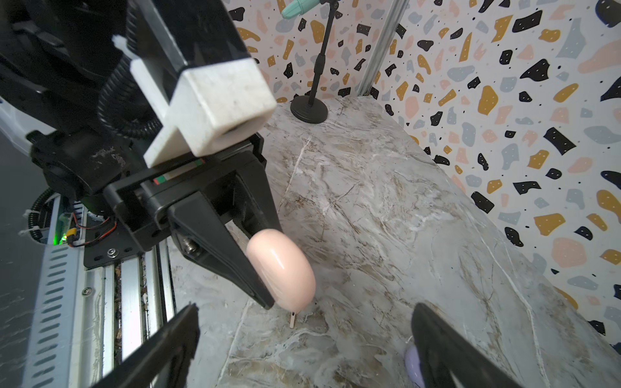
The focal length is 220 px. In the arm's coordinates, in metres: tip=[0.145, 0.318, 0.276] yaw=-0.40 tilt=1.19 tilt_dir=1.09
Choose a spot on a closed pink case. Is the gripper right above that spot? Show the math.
Closed pink case: at (282, 269)
Spot straight below the gripper: (264, 368)
Gap right in the picture ≈ -0.010 m (measured in the arm's xy plane; from this camera angle, the point appears right of the landing spot)
Gap up in the picture ≈ 0.025 m
Picture right, in the arm's axes = (cos(yaw), sin(yaw)) = (cos(-0.40), sin(-0.40)) = (0.921, -0.389)
Picture up, in the arm's axes = (-sin(yaw), cos(yaw)) = (0.389, 0.921)
Move = gap right · picture right + gap up · picture up = -0.010 · (0.921, -0.389) + 0.025 · (0.389, 0.921) = (0.001, 0.027) m
Target = tip + move = (0.145, 0.318) + (0.001, 0.027) = (0.146, 0.345) m
Length of the move = √(0.001² + 0.027²) = 0.027 m
Lined up (within 0.02 m)? 0.027 ≥ 0.02, so no
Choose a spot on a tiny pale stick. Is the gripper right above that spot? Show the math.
Tiny pale stick: at (293, 319)
Spot straight below the gripper: (264, 368)
Gap right in the picture ≈ 0.035 m
Gap up in the picture ≈ 0.054 m
Picture right, in the arm's axes = (cos(yaw), sin(yaw)) = (cos(-0.40), sin(-0.40)) = (0.921, -0.389)
Picture up, in the arm's axes = (-sin(yaw), cos(yaw)) = (0.389, 0.921)
Move = gap right · picture right + gap up · picture up = 0.035 · (0.921, -0.389) + 0.054 · (0.389, 0.921) = (0.053, 0.036) m
Target = tip + move = (0.145, 0.318) + (0.053, 0.036) = (0.198, 0.354) m
Length of the move = √(0.053² + 0.036²) = 0.064 m
Lined up (within 0.02 m)? 0.064 ≥ 0.02, so no
